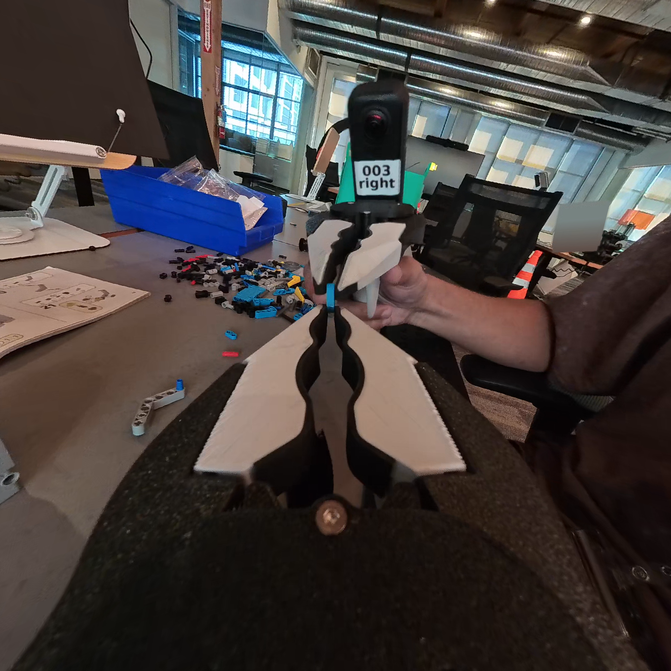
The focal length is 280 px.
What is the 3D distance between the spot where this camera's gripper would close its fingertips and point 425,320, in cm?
21.3

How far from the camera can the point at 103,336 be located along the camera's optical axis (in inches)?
10.91

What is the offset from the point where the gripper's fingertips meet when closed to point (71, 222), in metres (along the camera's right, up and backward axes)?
(-0.481, 0.192, -0.361)

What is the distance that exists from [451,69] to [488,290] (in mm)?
5354

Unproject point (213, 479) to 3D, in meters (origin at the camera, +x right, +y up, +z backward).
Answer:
(-0.027, -0.031, -0.062)

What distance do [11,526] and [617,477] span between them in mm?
442

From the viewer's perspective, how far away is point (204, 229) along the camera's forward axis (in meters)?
0.534

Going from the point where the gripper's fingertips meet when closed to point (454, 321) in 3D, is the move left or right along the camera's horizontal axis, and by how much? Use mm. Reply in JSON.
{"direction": "right", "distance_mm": 144}

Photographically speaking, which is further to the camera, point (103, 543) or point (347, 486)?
point (347, 486)

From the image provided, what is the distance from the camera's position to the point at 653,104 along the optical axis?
378.7 centimetres

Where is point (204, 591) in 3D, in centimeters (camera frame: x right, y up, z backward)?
(-2.0, -3.9, -4.3)

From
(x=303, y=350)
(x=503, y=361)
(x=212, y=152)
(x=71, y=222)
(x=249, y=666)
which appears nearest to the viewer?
(x=249, y=666)

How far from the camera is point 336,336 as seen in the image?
0.435 feet

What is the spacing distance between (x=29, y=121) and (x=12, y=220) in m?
0.202

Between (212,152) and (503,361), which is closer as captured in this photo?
(503,361)

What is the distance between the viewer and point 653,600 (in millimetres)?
197

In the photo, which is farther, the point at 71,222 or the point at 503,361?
the point at 71,222

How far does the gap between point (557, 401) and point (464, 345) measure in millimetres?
147

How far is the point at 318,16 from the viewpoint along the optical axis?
414.5 centimetres

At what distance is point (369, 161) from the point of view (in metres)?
0.235

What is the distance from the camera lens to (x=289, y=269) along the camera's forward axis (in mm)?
536

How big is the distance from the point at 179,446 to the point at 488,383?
0.394 meters

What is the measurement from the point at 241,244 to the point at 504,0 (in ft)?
17.428

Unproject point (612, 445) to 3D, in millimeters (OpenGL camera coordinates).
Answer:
(276, -110, -281)

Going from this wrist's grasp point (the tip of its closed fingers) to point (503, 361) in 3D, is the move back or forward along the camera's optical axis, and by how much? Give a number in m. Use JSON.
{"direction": "forward", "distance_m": 0.223}

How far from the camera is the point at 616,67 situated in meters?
3.587

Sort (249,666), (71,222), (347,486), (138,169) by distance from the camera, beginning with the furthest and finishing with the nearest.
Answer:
(138,169)
(71,222)
(347,486)
(249,666)
